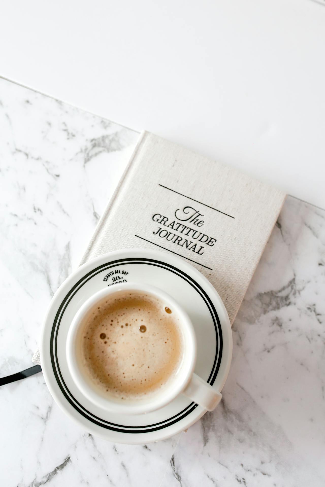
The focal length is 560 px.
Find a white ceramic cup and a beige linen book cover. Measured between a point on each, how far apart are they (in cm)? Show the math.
White ceramic cup: pixel (171, 386), depth ≈ 41.7 cm
Beige linen book cover: pixel (190, 215), depth ≈ 47.8 cm
Gap across the image ≈ 13.2 cm
Depth gap = 47.8 - 41.7 = 6.1 cm
Straight-line distance = √(gap across the image² + depth gap²) = √(13.2² + 6.1²) = 14.5 cm
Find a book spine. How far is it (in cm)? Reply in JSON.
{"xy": [113, 199], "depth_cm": 48.7}
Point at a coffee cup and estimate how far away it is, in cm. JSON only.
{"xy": [136, 345], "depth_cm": 42.1}
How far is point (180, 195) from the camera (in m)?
0.481
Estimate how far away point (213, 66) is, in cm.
50.2
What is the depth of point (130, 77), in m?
0.503
